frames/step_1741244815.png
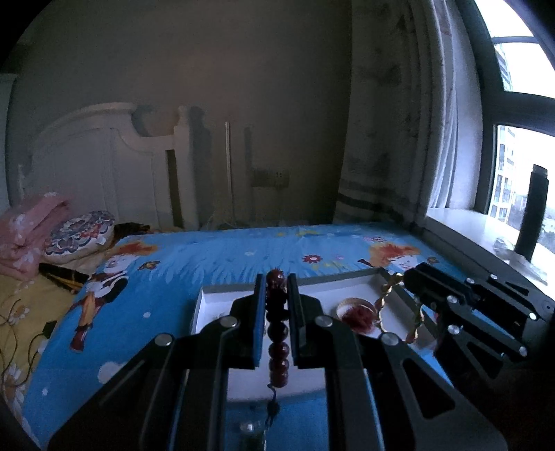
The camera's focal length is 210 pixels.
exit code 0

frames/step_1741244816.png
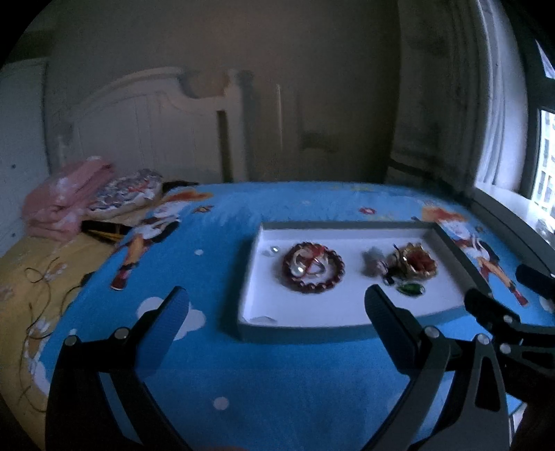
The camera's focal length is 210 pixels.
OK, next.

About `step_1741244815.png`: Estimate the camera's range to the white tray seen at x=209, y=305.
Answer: 28.4 centimetres
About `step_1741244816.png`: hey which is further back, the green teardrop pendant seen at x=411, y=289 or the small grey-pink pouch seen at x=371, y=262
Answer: the small grey-pink pouch
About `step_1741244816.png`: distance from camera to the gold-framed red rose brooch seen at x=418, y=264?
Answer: 22.5 centimetres
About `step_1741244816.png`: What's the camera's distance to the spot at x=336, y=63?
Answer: 71.7 centimetres
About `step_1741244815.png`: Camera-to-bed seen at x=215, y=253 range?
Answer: 43.5 centimetres
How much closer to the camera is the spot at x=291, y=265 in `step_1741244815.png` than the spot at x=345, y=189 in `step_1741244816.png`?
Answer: 9.4 centimetres
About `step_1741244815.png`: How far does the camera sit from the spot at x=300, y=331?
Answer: 6.8 centimetres
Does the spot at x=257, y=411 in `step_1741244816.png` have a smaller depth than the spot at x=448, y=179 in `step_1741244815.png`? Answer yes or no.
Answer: yes
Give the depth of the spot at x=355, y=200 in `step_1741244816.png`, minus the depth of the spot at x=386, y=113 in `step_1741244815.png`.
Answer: -16.8 centimetres
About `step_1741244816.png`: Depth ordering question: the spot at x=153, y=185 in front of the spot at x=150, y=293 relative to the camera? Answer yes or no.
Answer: no
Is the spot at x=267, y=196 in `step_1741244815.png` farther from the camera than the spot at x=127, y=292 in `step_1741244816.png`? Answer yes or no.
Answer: yes
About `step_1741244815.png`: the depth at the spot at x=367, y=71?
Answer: 60.1 centimetres
